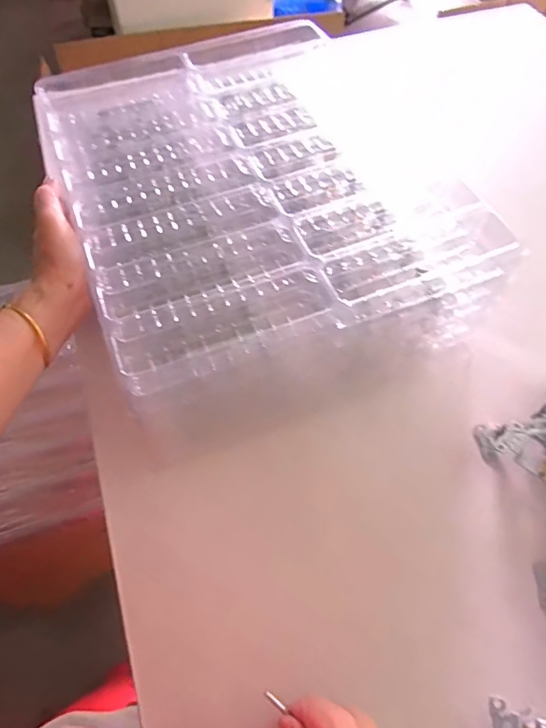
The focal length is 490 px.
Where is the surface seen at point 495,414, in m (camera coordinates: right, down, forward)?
(0.212, 0.048, 0.475)

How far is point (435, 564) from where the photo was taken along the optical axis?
1.381 feet

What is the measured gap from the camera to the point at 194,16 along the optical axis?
167.7 cm

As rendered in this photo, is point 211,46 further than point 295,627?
Yes

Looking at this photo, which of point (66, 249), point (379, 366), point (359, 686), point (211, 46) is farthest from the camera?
point (211, 46)

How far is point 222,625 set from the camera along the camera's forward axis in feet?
1.36

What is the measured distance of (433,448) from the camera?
1.525ft

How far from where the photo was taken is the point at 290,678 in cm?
39.9

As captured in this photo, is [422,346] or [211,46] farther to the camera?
[211,46]

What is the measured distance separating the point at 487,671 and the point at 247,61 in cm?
66.7

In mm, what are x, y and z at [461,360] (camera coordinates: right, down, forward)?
(194, -4, 510)

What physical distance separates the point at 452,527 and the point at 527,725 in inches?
5.43

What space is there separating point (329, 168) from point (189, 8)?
5.192 ft

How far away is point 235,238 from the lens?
1.467 ft

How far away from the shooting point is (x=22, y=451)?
728 millimetres

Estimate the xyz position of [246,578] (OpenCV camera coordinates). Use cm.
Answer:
(-2.3, 18.8, 43.5)

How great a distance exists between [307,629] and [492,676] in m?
0.14

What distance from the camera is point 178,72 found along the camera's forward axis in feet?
1.88

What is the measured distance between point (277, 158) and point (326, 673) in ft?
1.56

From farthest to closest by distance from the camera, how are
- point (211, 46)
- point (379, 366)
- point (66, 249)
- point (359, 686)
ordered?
point (211, 46), point (379, 366), point (66, 249), point (359, 686)

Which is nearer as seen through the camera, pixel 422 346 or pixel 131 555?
pixel 131 555

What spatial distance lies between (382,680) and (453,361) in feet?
0.96

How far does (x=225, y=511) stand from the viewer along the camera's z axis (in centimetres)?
45.1
